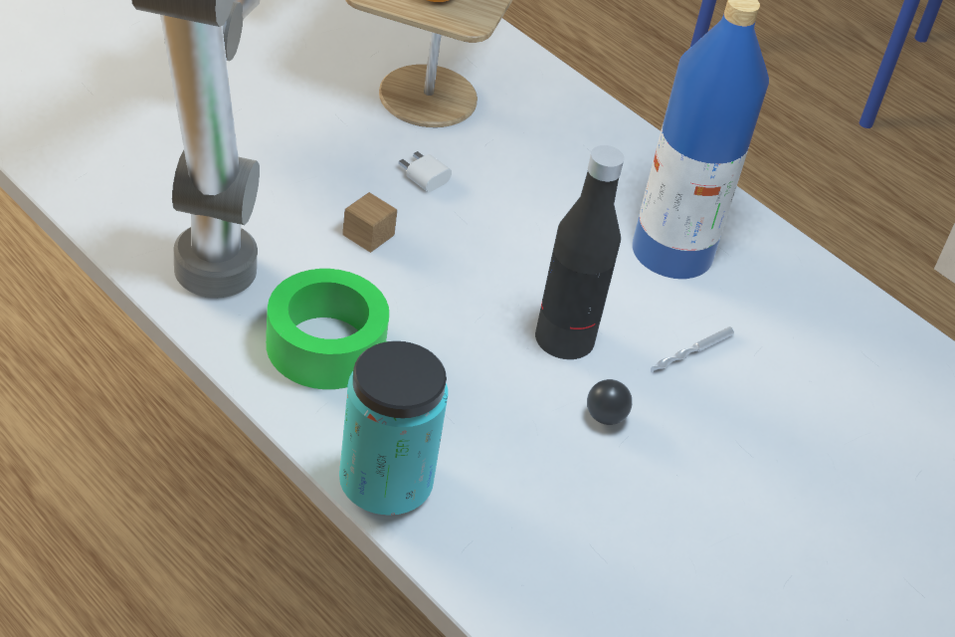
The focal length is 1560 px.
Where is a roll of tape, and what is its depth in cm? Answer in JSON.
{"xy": [317, 302], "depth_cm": 150.5}
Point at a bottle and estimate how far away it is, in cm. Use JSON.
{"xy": [582, 262], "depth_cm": 143.4}
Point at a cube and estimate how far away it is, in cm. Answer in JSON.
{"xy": [369, 222], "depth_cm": 157.2}
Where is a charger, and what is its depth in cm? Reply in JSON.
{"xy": [427, 171], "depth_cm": 166.8}
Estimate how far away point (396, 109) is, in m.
1.759
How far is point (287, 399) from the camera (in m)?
1.441
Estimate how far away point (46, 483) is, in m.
2.255
